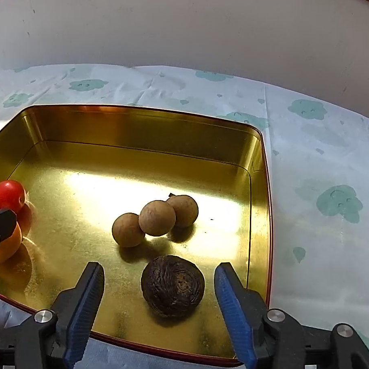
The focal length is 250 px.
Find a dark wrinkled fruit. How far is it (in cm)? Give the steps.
Location: (172, 285)
Edge pixels: (141, 274), (201, 300)
Size in the image = √((201 − 141)² + (300 − 274)²) = 65 px
Real size ≈ 3.8 cm
Depth = focal length × real size ÷ size in the image = 250 × 3.8 ÷ 65 = 14.6 cm
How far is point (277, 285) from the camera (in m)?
0.156
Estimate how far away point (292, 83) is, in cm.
42.4
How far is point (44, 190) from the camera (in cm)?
21.5
